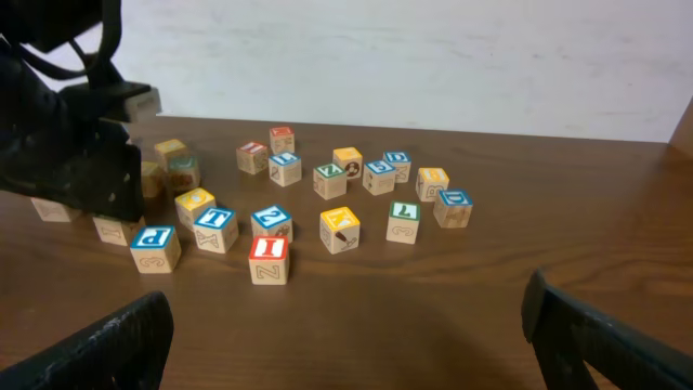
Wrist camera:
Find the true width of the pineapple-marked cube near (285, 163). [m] 0.039
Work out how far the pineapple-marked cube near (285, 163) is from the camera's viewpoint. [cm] 42.5
